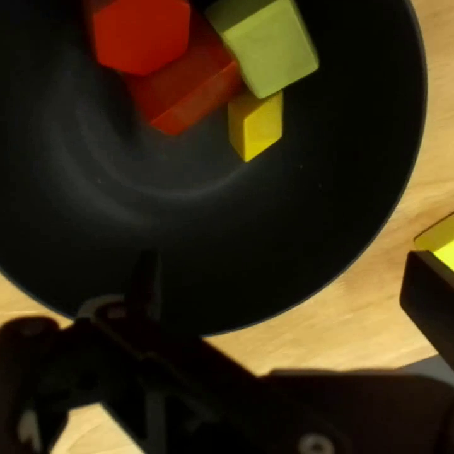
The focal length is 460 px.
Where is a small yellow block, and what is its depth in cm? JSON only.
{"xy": [257, 122], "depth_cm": 19.5}
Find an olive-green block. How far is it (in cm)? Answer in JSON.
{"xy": [273, 50], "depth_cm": 16.9}
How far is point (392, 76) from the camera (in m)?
0.17
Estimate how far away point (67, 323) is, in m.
0.28
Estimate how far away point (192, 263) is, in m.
0.22
